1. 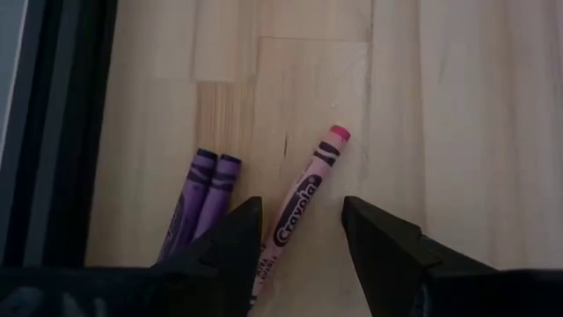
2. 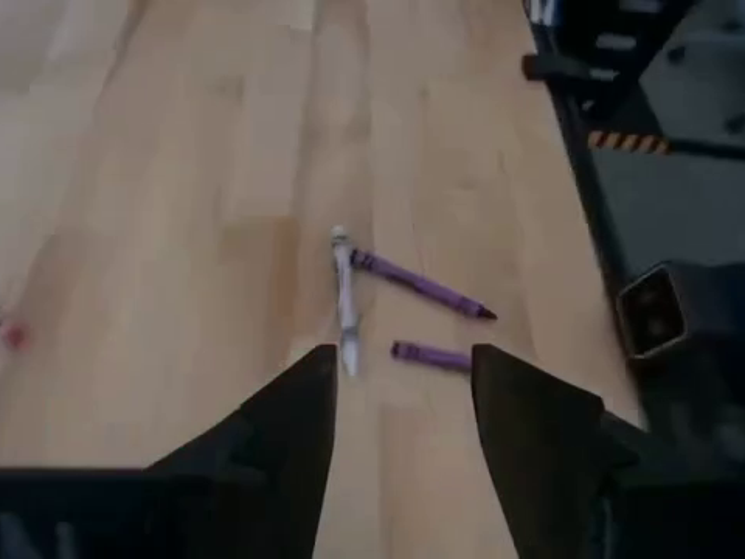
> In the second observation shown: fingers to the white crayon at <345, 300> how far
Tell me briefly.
Approximately 7.0 inches.
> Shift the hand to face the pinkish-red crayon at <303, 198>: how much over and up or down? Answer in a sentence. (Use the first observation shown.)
The move is 0.1 inches to the left and 0.4 inches up.
